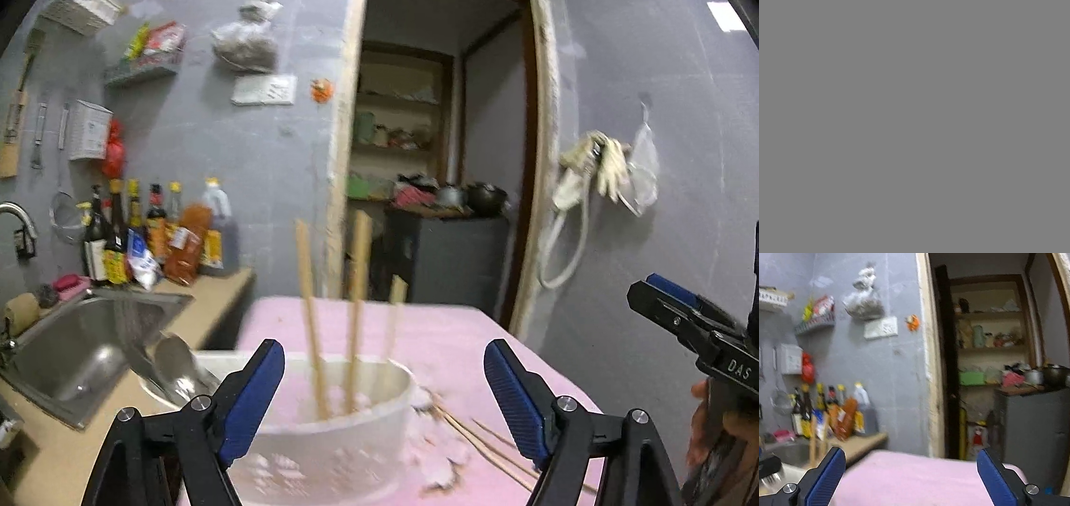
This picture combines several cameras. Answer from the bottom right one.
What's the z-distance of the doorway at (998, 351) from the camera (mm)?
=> It's roughly 1927 mm from the lens.
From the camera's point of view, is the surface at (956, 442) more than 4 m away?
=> no
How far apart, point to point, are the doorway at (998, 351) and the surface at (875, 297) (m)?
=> About 1.543 m, straight-line.
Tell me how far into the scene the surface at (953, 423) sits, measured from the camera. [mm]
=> Somewhere near 1575 mm.
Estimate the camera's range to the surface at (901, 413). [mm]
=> That's 866 mm.
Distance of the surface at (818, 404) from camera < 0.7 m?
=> no
